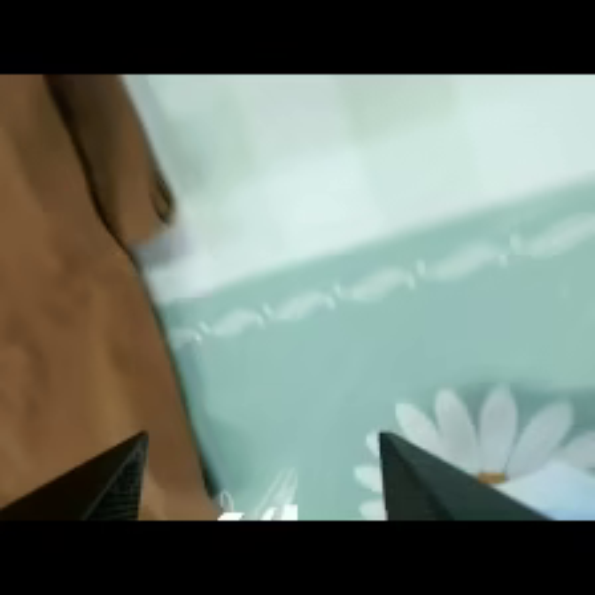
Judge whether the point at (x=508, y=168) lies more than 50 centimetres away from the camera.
no

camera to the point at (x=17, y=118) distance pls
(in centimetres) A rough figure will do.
approx. 30 centimetres

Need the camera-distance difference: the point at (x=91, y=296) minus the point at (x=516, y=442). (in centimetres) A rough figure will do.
approx. 6 centimetres

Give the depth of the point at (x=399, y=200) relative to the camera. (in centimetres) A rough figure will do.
approx. 25 centimetres

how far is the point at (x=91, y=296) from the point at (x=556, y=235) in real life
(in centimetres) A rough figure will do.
approx. 23 centimetres

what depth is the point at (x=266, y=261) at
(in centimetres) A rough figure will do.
approx. 29 centimetres

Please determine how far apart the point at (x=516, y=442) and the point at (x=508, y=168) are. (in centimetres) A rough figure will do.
approx. 12 centimetres

